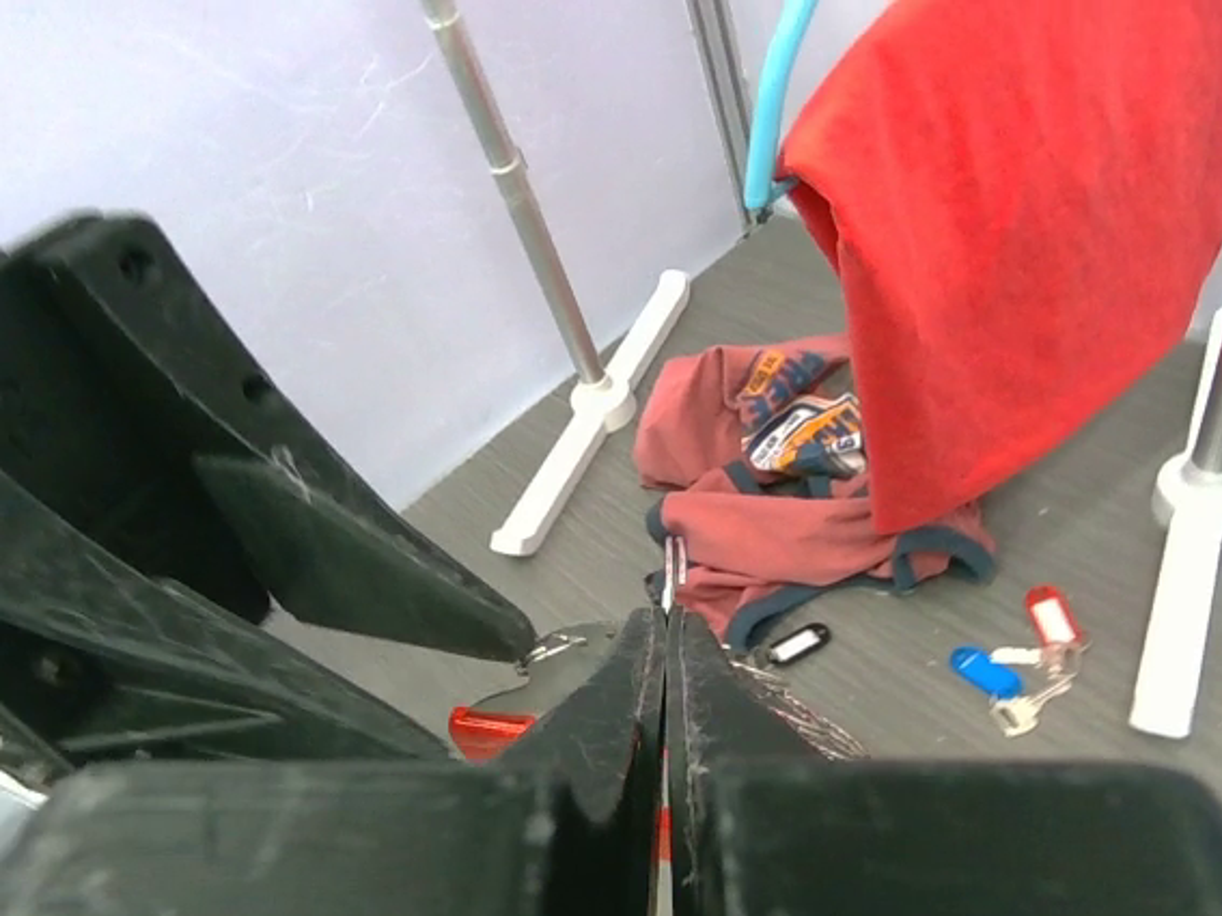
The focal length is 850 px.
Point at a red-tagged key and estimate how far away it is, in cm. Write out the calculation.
Location: (1046, 604)
Edges: (1036, 586), (1066, 646)
Span in pixels = √((1066 − 1036)² + (646 − 586)²) = 67 px
True span ≈ 4.4 cm
Depth = focal length × true span / span in pixels = 850 × 4.4 / 67 = 55.8 cm
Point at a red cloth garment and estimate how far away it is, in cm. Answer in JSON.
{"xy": [1022, 171], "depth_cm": 37.0}
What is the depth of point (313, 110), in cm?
65.9
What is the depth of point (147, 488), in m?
0.180
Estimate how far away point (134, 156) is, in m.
0.599
